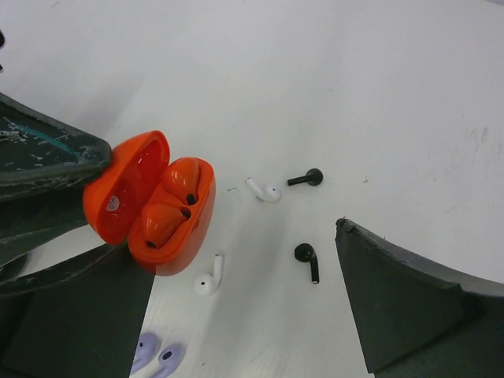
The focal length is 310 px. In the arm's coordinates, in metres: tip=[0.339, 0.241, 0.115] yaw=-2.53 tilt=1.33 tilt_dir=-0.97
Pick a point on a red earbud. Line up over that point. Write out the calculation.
Red earbud: at (181, 176)
Going straight down, the gripper lands at: (238, 267)
Gap right in the picture ≈ -0.027 m
Gap up in the picture ≈ 0.003 m
Picture right, in the arm's axes = (cos(yaw), sin(yaw)) = (cos(-2.53), sin(-2.53)) = (-0.819, -0.574)
Picture up, in the arm's axes = (-sin(yaw), cos(yaw)) = (0.574, -0.819)
Move = gap right * picture right + gap up * picture up = -0.027 * (-0.819, -0.574) + 0.003 * (0.574, -0.819) = (0.024, 0.013) m
New position = tip + move = (0.339, 0.241) + (0.024, 0.013) = (0.363, 0.254) m
Distance to move = sqrt(0.024^2 + 0.013^2) = 0.027 m
Lined up before moving (within 0.02 m)? 0.027 >= 0.02, so no
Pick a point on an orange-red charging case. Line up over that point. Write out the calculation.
Orange-red charging case: at (116, 198)
Going straight down, the gripper lands at: (238, 267)
Gap right in the picture ≈ -0.048 m
Gap up in the picture ≈ -0.008 m, after correcting for the viewing angle (in raw pixels, the point is above the landing spot)
Picture right, in the arm's axes = (cos(yaw), sin(yaw)) = (cos(-2.53), sin(-2.53)) = (-0.819, -0.574)
Picture up, in the arm's axes = (-sin(yaw), cos(yaw)) = (0.574, -0.819)
Move = gap right * picture right + gap up * picture up = -0.048 * (-0.819, -0.574) + (-0.008) * (0.574, -0.819) = (0.035, 0.034) m
New position = tip + move = (0.339, 0.241) + (0.035, 0.034) = (0.374, 0.275) m
Distance to move = sqrt(0.035^2 + 0.034^2) = 0.049 m
Lined up before moving (within 0.02 m)? 0.049 >= 0.02, so no
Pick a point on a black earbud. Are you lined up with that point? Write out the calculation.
Black earbud: at (303, 252)
Going straight down, the gripper lands at: (238, 267)
Gap right in the picture ≈ 0.052 m
Gap up in the picture ≈ 0.011 m
Picture right, in the arm's axes = (cos(yaw), sin(yaw)) = (cos(-2.53), sin(-2.53)) = (-0.819, -0.574)
Picture up, in the arm's axes = (-sin(yaw), cos(yaw)) = (0.574, -0.819)
Move = gap right * picture right + gap up * picture up = 0.052 * (-0.819, -0.574) + 0.011 * (0.574, -0.819) = (-0.036, -0.039) m
New position = tip + move = (0.339, 0.241) + (-0.036, -0.039) = (0.303, 0.202) m
Distance to move = sqrt((-0.036)^2 + (-0.039)^2) = 0.053 m
Lined up (within 0.02 m)? 0.053 >= 0.02, so no
